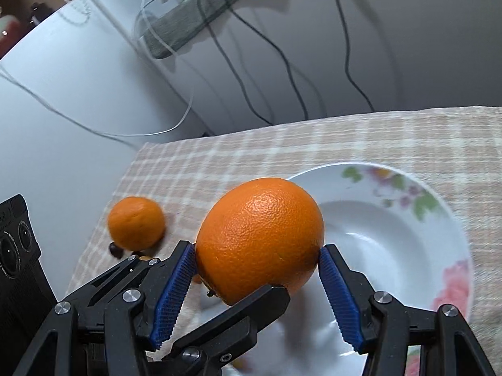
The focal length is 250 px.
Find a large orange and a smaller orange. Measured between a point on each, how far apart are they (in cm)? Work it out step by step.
Large orange: pixel (262, 234), depth ≈ 10.7 cm
Smaller orange: pixel (136, 220), depth ≈ 25.4 cm
Gap in the image plane ≈ 13.6 cm
Depth gap = 25.4 - 10.7 = 14.7 cm
Total distance = √(gap in the image plane² + depth gap²) = √(13.6² + 14.7²) = 20.0 cm
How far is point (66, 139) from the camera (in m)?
0.380
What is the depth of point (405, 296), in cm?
11.9
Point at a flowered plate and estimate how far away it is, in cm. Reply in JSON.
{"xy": [394, 231], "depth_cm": 14.3}
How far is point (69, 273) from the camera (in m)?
0.376
